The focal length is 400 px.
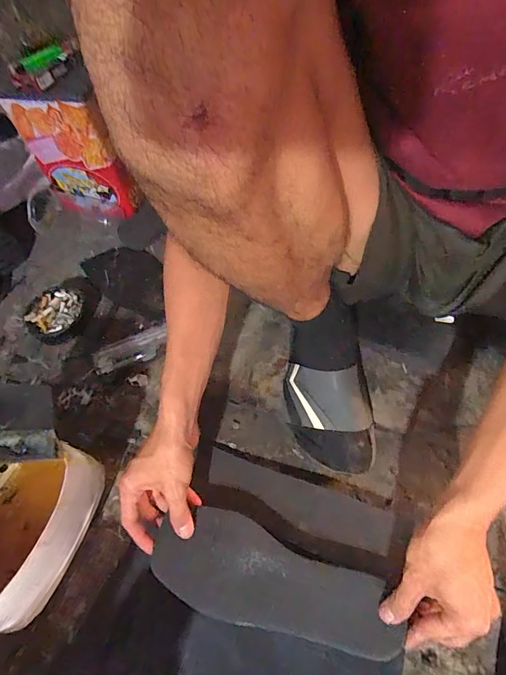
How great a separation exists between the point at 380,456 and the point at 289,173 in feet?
1.322

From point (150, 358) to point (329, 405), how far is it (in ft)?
0.933

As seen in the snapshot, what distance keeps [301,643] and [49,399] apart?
1.491ft

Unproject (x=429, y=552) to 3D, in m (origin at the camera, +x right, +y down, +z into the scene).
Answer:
(0.153, 0.187, 0.351)

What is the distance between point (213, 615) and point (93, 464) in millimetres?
210

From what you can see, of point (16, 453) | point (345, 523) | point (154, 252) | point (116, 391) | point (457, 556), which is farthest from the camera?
point (154, 252)

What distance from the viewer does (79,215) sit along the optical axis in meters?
0.843

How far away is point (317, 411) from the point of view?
1.619ft

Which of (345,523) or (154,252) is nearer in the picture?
(345,523)

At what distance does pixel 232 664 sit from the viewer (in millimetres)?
394

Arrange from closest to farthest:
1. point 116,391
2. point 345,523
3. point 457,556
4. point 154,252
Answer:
point 457,556, point 345,523, point 116,391, point 154,252

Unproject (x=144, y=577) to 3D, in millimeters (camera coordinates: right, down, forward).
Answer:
(-119, 264, 446)

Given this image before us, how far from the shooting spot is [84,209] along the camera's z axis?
0.844m

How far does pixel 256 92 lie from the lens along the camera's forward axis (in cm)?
15.8

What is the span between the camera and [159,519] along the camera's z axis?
473 millimetres

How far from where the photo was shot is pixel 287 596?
424 millimetres

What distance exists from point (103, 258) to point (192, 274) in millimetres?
387

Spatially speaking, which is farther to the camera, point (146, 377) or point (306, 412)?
point (146, 377)

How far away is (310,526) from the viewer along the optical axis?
0.469 metres

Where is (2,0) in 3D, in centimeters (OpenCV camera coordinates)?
(-39.1, -52.6, 63.3)

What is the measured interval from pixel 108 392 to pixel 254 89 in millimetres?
511

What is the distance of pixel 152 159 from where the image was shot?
0.552ft
